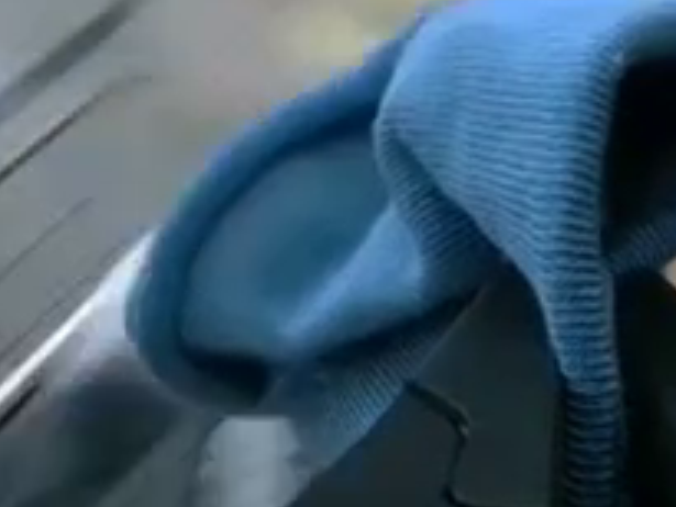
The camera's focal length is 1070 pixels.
The spot at (506, 479) sits 6.4 centimetres from the camera.
Depth-wise, of the spot at (87, 390) and the spot at (387, 4), the nearer is the spot at (387, 4).
From the viewpoint of this photo, the spot at (496, 488) is 6.3 centimetres away.
Comparing how far the spot at (450, 67) and the spot at (347, 143) are from the camera, the nearer is the spot at (450, 67).
From the lens, the spot at (275, 232) is about 13.4 centimetres away.
As the crow flies, the spot at (275, 232) to the spot at (506, 479) is 7.4 centimetres.
A straight line from the spot at (496, 488) to the spot at (87, 390) would be 30.4 centimetres long.
The spot at (347, 143) lies at a distance from the spot at (387, 4) of about 17.9 centimetres.
